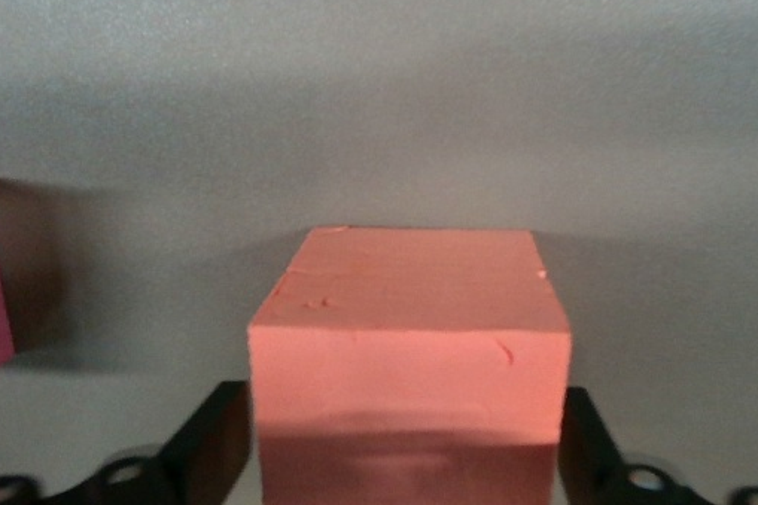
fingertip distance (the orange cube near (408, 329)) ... 6.9 centimetres
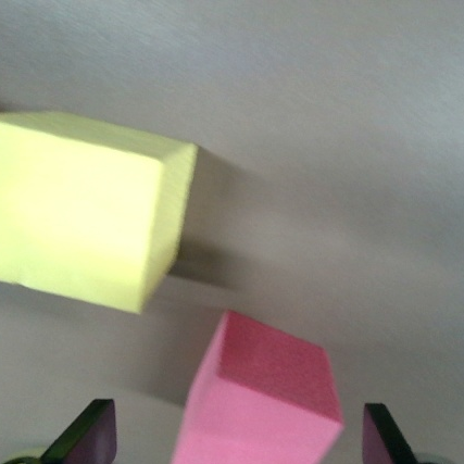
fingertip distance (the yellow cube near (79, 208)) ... 10.0 centimetres
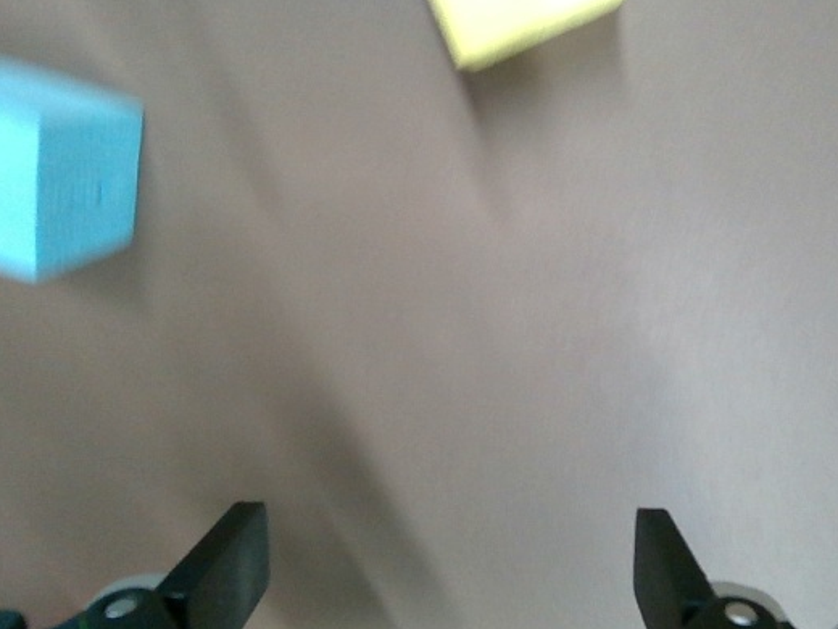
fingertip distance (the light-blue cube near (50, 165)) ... 19.2 centimetres
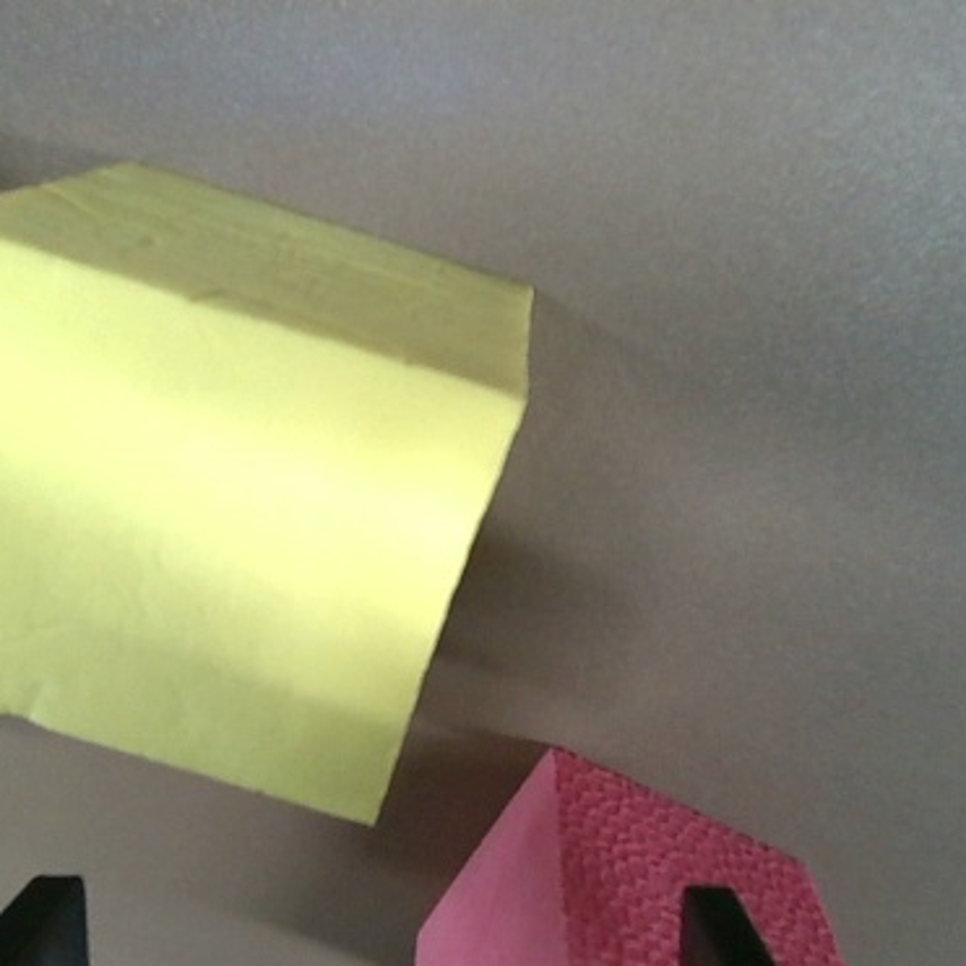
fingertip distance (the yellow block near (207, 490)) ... 9.0 centimetres
